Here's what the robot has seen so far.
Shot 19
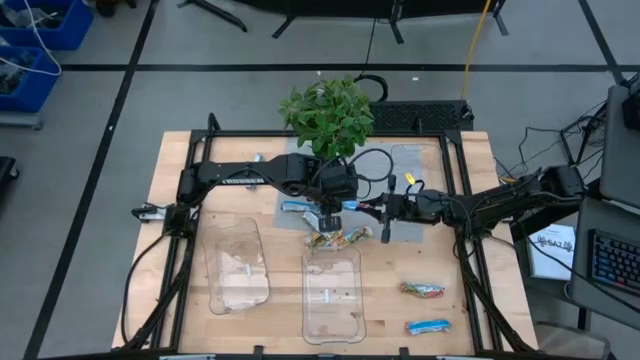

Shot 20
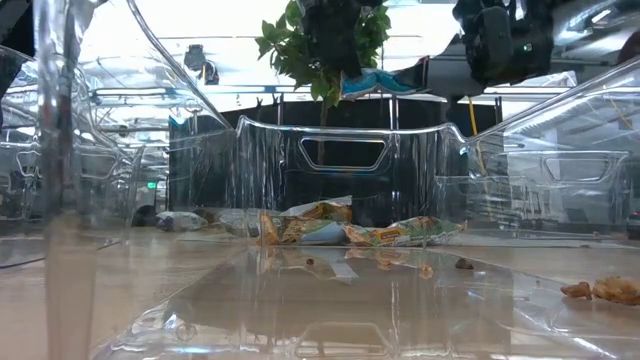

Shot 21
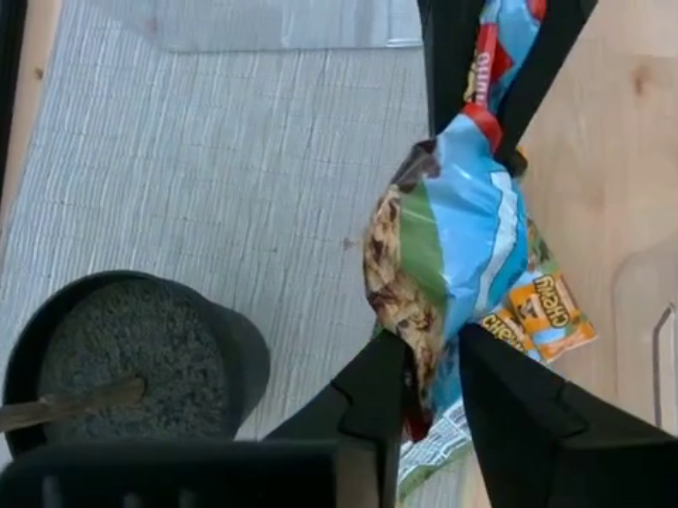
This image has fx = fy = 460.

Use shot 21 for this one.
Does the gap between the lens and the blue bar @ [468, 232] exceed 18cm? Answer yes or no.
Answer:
no
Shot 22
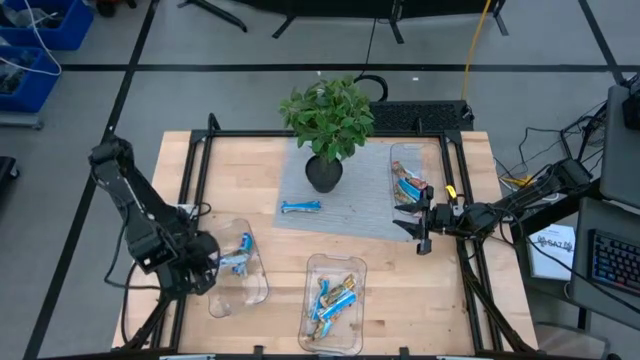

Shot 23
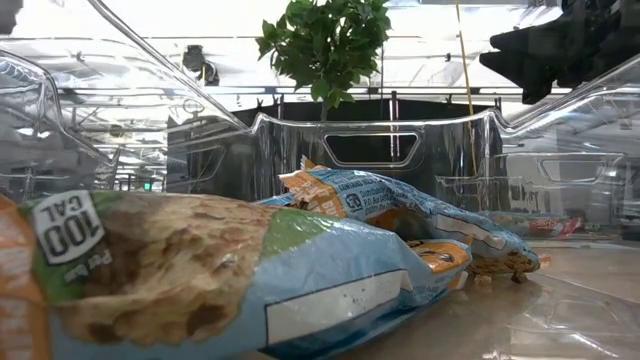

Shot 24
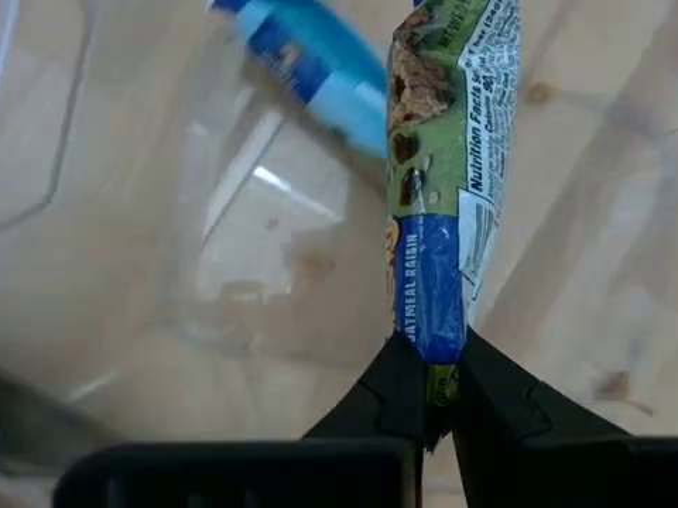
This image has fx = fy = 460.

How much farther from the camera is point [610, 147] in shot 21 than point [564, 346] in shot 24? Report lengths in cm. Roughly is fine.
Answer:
6cm
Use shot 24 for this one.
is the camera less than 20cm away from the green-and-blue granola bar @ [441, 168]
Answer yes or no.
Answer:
yes
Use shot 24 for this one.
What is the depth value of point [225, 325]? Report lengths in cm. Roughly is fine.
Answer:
20cm
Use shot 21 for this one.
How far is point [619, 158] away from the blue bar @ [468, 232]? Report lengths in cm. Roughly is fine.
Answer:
25cm
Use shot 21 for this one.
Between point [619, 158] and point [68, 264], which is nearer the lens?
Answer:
point [619, 158]
